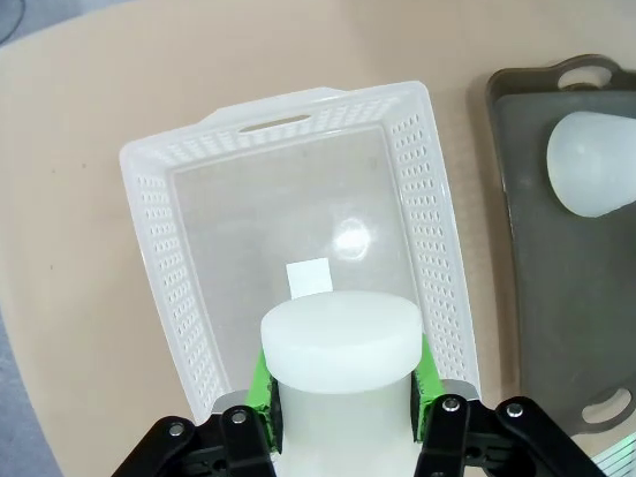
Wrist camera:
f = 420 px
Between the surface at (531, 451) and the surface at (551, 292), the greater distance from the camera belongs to the surface at (551, 292).
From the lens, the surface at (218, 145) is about 29.5 cm away.
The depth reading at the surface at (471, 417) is 9.8 cm.
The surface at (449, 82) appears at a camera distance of 34.9 cm.
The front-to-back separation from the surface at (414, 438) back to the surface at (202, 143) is 15.7 cm.
